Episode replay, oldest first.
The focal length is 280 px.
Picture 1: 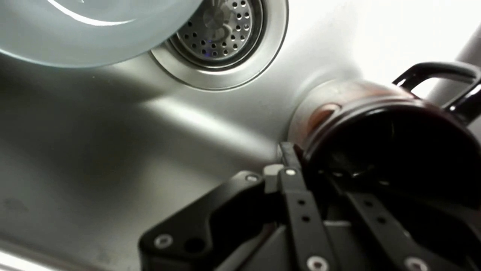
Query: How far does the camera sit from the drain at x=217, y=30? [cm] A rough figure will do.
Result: Approx. 23 centimeters.
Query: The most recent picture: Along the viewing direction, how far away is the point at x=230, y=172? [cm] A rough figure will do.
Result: Approx. 26 centimeters.
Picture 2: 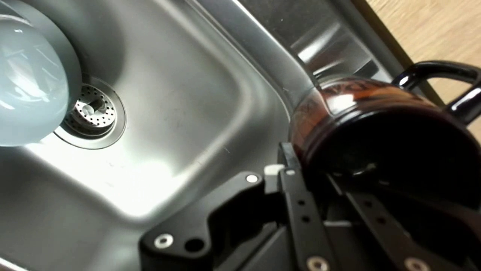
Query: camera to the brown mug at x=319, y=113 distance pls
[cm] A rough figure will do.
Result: Approx. 15 centimeters.
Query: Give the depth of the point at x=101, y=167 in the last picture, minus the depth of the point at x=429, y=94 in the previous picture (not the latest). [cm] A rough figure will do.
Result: 19 centimeters.
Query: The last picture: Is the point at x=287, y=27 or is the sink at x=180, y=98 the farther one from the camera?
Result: The sink at x=180, y=98.
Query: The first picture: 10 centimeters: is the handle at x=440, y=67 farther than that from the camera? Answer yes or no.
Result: Yes.
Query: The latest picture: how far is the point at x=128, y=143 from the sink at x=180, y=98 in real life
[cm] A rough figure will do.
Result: Approx. 11 centimeters.
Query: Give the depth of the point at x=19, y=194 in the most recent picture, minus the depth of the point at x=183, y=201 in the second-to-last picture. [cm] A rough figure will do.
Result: 15 centimeters.
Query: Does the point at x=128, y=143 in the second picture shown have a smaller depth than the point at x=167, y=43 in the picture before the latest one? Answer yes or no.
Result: No.
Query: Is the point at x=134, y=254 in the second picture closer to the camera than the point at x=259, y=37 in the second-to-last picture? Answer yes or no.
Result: Yes.
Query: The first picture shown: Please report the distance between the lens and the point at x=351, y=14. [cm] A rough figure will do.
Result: Approx. 22 centimeters.
